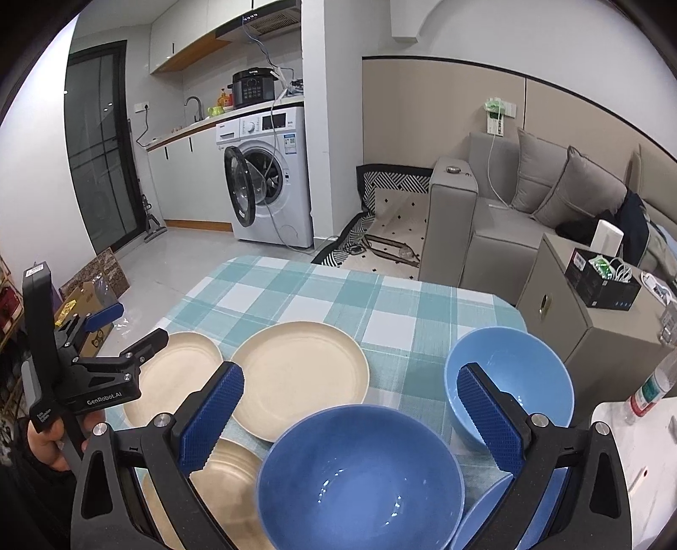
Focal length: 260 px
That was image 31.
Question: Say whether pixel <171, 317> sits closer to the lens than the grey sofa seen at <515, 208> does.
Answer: yes

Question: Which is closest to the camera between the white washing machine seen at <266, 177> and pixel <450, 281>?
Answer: pixel <450, 281>

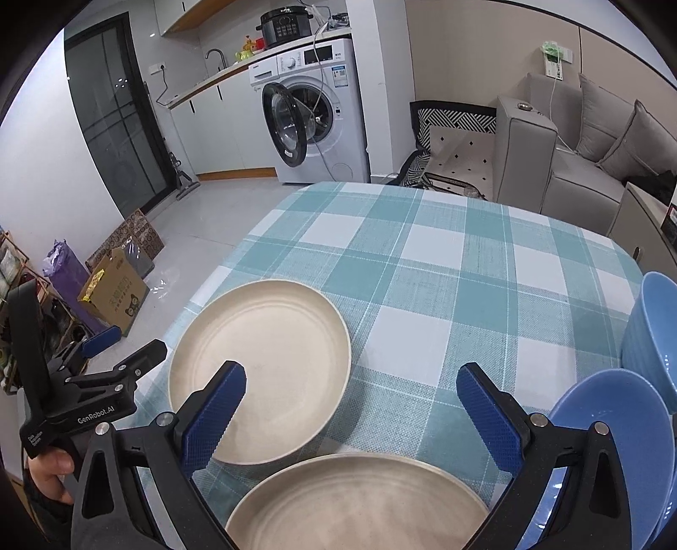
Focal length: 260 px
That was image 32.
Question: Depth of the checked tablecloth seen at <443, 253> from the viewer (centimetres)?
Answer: about 31.4 centimeters

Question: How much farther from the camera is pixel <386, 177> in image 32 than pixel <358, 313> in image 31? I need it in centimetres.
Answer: 81.0 centimeters

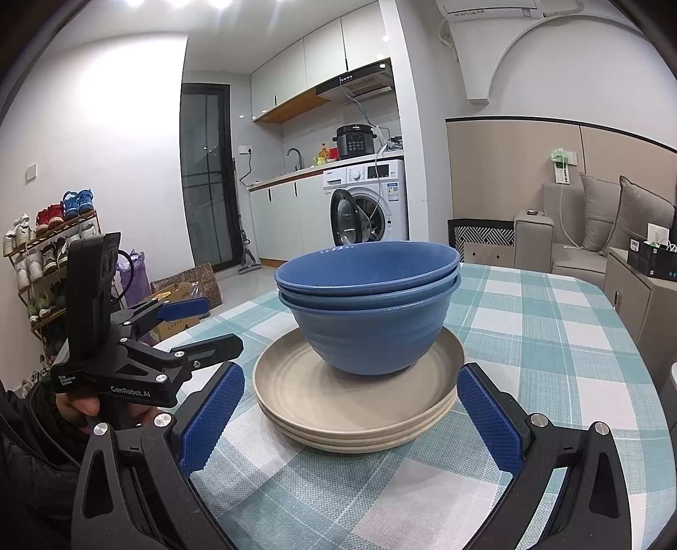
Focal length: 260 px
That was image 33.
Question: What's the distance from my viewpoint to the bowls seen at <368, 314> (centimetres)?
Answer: about 16.4 centimeters

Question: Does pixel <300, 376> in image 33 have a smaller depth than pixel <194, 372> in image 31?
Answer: yes

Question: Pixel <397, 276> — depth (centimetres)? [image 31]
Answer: about 132.8 centimeters

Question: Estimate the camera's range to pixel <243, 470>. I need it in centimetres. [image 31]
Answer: about 22.8 centimeters

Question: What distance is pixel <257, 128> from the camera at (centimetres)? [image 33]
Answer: about 236.9 centimeters

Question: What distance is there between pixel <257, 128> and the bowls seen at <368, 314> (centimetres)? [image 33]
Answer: about 308.4 centimeters

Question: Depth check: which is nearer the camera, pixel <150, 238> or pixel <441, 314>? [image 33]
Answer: pixel <441, 314>

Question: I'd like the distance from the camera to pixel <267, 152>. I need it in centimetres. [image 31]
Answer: about 121.3 centimeters

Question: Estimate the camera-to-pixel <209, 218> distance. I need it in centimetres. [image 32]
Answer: about 149.0 centimeters

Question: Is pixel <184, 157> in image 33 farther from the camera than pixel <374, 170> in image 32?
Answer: yes

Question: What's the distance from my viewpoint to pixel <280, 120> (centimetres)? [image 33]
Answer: about 244.8 centimeters

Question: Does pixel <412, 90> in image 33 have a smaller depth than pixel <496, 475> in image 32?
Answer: no

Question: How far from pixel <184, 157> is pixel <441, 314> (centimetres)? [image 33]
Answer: about 274.9 centimeters

